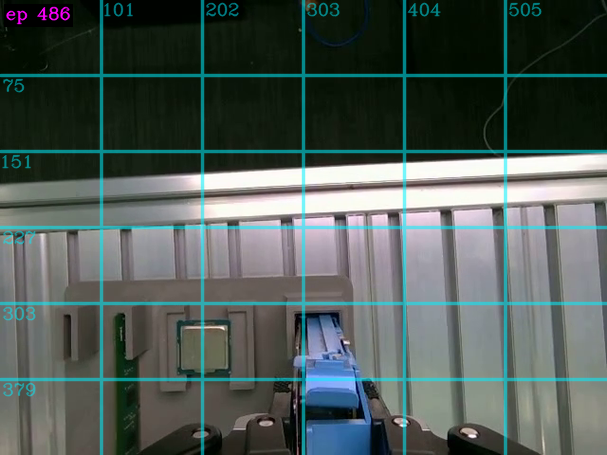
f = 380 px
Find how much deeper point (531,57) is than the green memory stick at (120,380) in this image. About 892 millimeters further away.
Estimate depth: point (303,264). Somewhere near 275 millimeters.
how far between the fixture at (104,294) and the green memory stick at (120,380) Approximately 61 millimeters.
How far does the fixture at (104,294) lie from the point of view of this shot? The fixture at (104,294) sits about 264 millimeters away.
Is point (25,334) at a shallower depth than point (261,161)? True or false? True
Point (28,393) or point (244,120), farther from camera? Point (244,120), it's more distant.
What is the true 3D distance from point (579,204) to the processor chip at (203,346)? Straight line: 297 millimeters.
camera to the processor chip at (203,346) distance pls I'd say 254 millimeters.
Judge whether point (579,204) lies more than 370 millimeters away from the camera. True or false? False
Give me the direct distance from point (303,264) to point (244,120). roughly 902 millimeters
